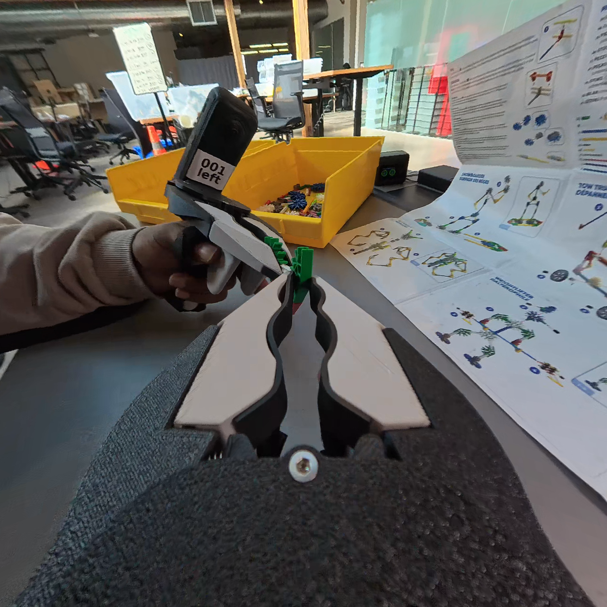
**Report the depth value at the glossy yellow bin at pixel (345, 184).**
37.7 centimetres

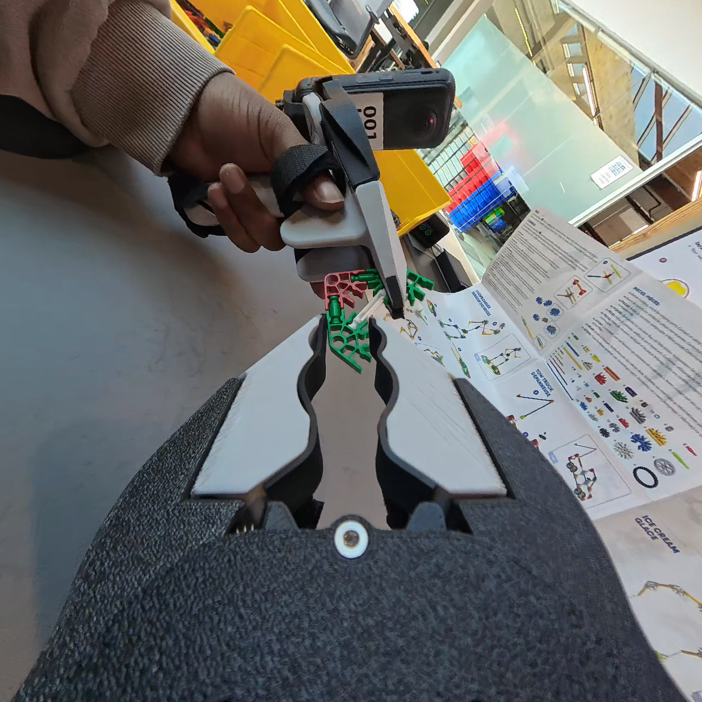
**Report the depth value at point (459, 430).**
7.8 centimetres

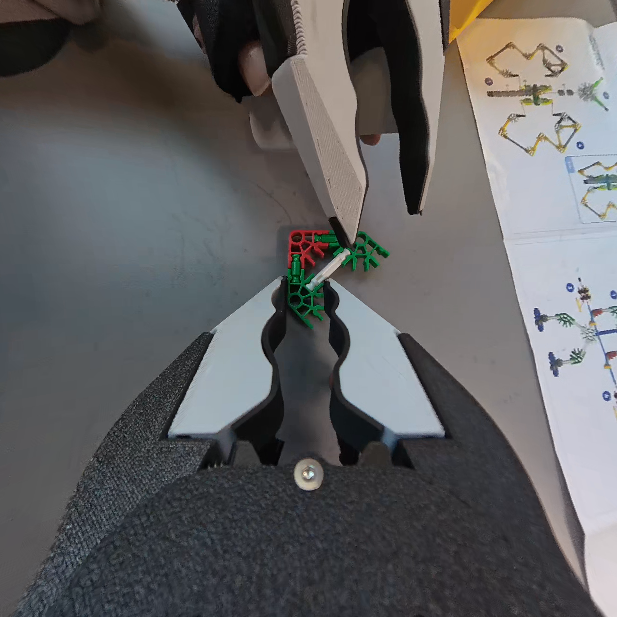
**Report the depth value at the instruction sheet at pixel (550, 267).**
18.7 centimetres

